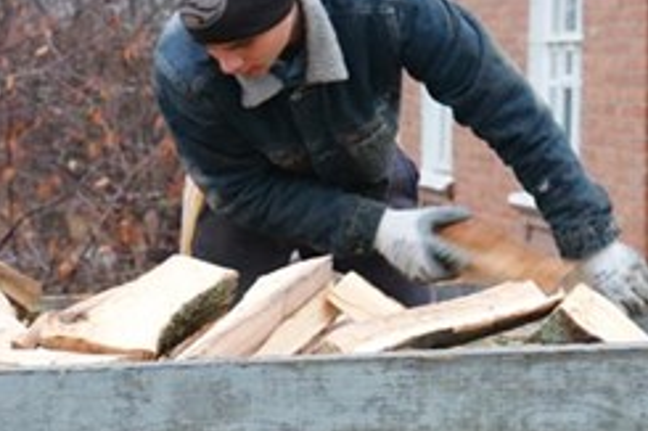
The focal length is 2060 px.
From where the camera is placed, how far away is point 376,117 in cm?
477

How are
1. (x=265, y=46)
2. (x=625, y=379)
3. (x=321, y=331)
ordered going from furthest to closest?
(x=265, y=46) > (x=321, y=331) > (x=625, y=379)

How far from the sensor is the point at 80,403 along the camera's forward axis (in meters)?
2.68

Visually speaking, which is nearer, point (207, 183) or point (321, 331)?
point (321, 331)

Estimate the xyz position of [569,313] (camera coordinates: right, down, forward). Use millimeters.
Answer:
(389, 156, 3263)

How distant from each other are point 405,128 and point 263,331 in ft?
53.1

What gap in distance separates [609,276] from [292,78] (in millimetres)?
811

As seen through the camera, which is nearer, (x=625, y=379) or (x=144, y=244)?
(x=625, y=379)

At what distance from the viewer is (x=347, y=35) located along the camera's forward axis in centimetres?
460

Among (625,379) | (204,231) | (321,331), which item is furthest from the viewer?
(204,231)

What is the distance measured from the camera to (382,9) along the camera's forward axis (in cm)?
458

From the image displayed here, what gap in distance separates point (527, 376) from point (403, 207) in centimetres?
256

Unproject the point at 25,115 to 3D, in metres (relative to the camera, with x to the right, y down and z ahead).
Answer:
(-1.40, -0.47, 9.80)

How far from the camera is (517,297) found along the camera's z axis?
3455 mm

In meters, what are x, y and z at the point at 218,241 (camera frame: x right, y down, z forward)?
(-0.26, 0.06, 5.09)

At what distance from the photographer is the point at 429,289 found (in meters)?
4.88

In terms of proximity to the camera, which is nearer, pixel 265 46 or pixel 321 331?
pixel 321 331

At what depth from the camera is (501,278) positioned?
4.54 m

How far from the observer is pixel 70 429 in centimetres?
268

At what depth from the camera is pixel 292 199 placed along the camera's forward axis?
4.71 metres

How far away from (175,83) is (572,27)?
10.3 meters

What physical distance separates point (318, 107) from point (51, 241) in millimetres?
5220

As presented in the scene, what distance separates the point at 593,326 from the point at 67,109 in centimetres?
703
